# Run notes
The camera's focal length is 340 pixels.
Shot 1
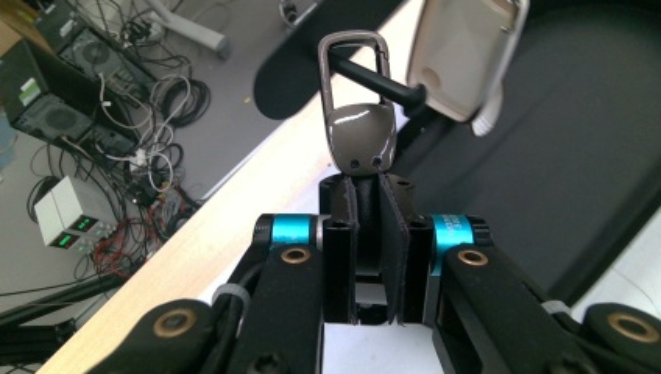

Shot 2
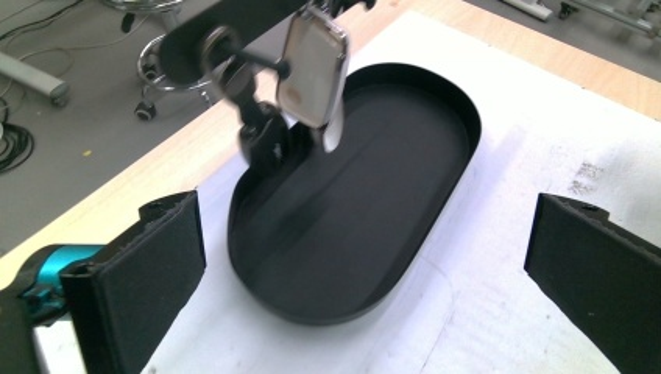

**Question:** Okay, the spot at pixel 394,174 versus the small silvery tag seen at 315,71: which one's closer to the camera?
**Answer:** small silvery tag seen at 315,71

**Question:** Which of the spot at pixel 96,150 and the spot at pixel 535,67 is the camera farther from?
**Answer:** spot at pixel 96,150

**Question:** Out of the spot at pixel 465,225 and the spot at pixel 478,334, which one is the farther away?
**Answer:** spot at pixel 465,225

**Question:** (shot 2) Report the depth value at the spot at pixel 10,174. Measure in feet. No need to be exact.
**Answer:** 3

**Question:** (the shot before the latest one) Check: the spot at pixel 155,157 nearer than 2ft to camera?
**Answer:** Nope

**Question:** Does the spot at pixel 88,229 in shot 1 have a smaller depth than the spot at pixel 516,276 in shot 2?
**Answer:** Nope

